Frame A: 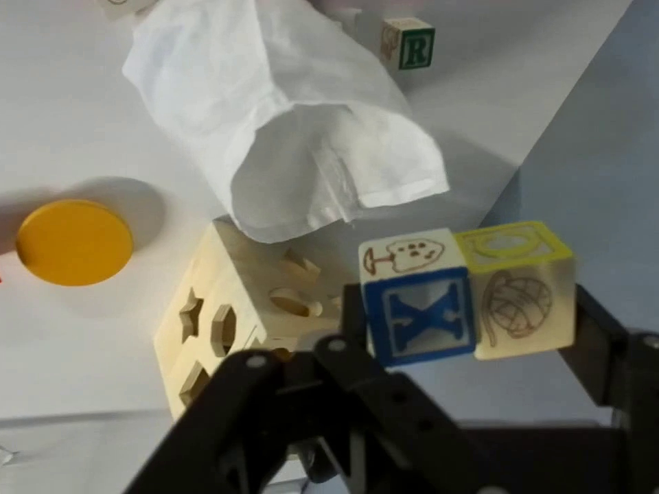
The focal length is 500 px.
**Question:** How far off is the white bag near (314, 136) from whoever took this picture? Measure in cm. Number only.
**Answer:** 31.2

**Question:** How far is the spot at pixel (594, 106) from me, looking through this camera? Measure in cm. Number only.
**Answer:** 47.8

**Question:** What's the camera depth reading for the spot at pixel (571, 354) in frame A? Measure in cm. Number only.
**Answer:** 14.5

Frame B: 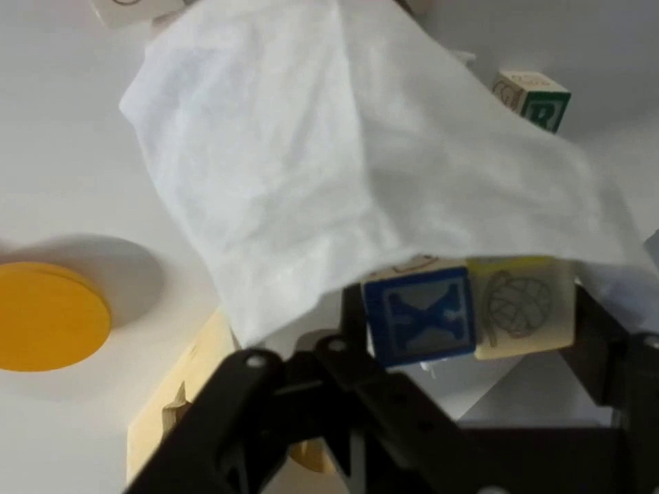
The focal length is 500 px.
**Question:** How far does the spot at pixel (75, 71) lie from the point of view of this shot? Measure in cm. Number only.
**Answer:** 22.3

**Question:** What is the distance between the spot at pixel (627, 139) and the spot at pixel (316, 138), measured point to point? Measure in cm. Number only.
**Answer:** 28.3

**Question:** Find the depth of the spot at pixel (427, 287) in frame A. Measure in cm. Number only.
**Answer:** 13.7

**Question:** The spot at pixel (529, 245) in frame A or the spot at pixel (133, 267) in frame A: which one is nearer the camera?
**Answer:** spot at pixel (529, 245) in frame A

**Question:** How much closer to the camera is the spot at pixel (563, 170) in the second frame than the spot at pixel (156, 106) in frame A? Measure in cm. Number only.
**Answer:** 12.6

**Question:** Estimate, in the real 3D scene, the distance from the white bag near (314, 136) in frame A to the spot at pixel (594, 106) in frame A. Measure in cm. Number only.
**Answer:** 32.5

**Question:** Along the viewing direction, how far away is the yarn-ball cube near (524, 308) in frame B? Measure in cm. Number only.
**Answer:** 14.1

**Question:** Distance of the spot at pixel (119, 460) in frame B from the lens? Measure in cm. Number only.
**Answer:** 40.0

